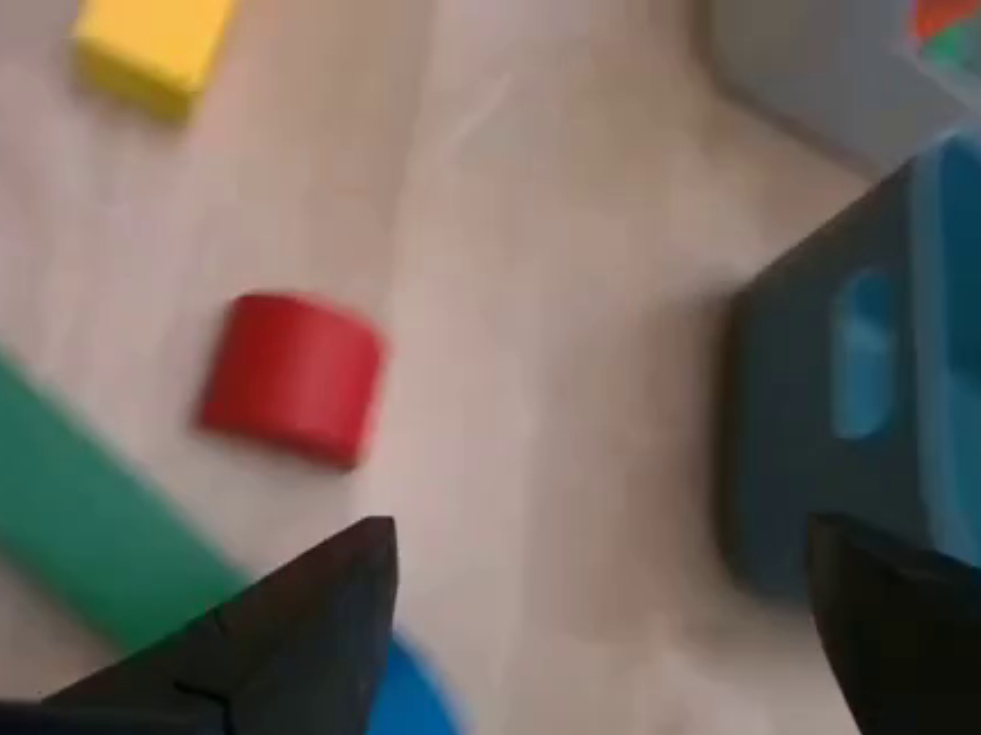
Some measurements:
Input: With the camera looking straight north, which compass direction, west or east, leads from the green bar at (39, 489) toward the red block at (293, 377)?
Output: East.
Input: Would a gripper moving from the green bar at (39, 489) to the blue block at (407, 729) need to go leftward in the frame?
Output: No.
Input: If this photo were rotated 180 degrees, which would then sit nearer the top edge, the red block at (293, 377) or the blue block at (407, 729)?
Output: The blue block.
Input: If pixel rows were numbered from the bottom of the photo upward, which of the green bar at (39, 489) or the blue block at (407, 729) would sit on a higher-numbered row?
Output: The green bar.
